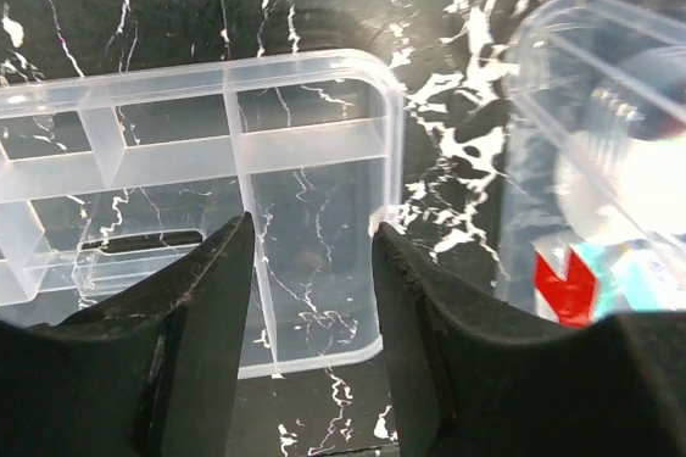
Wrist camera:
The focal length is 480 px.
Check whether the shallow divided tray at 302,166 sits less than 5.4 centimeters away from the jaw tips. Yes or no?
yes
